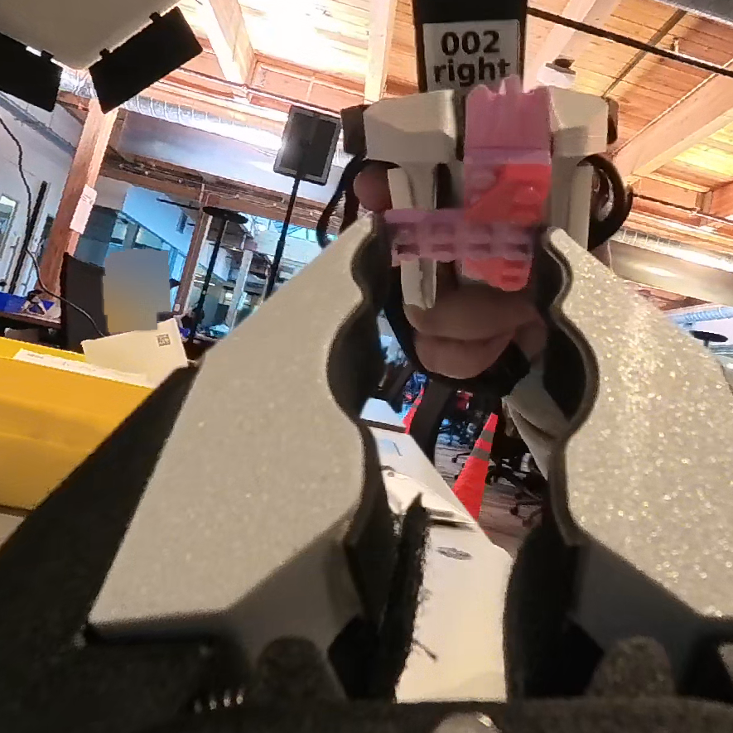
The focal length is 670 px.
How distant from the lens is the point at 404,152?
151 mm

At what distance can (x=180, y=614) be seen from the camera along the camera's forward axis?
7.0 cm

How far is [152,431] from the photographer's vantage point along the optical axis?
9.0 cm

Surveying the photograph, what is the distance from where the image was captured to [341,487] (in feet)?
0.26

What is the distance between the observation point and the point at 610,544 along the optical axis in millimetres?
69

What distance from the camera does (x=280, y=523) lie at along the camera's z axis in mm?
77

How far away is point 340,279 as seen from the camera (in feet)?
0.37

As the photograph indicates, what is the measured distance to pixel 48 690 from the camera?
0.217 feet
